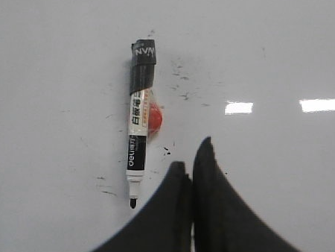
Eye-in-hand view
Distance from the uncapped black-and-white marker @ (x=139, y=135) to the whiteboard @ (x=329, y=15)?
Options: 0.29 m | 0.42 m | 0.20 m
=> 0.20 m
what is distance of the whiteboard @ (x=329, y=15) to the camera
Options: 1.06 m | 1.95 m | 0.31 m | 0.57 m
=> 0.31 m
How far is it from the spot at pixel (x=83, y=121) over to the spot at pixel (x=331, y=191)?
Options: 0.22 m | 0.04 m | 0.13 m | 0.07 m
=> 0.22 m
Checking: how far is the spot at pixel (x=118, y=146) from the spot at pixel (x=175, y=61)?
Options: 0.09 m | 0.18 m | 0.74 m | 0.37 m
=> 0.09 m
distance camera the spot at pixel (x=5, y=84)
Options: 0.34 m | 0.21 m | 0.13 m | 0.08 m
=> 0.34 m
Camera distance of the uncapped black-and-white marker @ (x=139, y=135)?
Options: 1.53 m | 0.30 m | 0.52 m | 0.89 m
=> 0.30 m
